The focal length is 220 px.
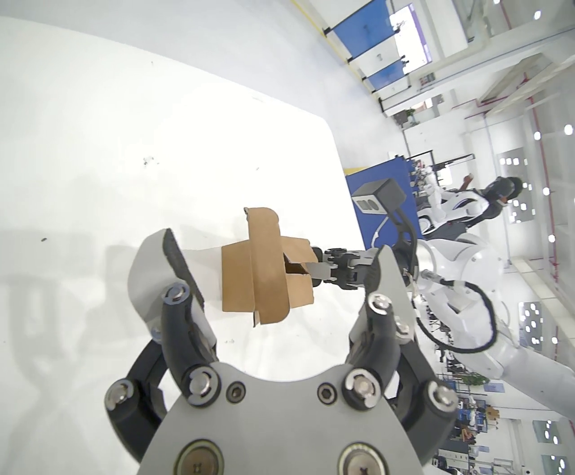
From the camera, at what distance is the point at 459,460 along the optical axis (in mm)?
4410

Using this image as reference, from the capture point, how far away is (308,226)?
457mm

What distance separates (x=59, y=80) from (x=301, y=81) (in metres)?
2.755

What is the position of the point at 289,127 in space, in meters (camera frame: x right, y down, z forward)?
(0.020, -0.251, 0.461)

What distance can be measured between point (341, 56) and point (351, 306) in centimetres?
505.2

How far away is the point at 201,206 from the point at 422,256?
0.296 meters

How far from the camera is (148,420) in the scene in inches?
2.47

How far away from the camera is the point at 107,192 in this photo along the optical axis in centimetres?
18.1

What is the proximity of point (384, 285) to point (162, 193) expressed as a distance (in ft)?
0.731

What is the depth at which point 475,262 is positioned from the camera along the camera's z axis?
27.2 centimetres

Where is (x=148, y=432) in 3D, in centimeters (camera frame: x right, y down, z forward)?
(-4.0, 5.7, 6.0)

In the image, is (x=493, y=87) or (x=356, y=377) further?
(x=493, y=87)

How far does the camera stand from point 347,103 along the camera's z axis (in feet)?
11.753

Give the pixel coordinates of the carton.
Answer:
[265, 274]

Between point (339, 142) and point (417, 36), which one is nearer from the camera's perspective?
point (339, 142)

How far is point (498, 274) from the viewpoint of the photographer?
10.82 inches

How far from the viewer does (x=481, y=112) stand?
4.985m

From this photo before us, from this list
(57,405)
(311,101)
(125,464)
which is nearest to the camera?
(57,405)
